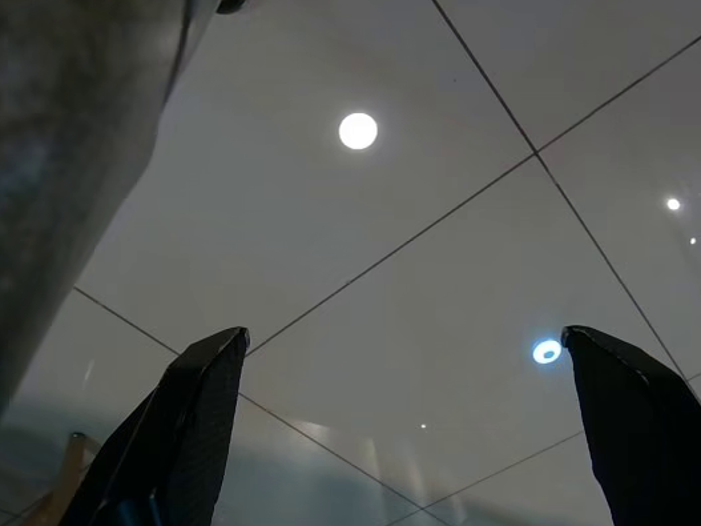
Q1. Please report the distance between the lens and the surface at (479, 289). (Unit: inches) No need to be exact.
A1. Approximately 35 in.

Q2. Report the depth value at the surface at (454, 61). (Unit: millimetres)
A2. Maybe 706 mm.

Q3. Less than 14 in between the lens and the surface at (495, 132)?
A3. Nope

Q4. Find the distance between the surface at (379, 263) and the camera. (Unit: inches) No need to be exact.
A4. Approximately 34 in.

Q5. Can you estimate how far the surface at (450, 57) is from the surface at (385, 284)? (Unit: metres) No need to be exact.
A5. roughly 0.36 m

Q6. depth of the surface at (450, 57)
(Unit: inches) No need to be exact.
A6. Depth: 28 in.

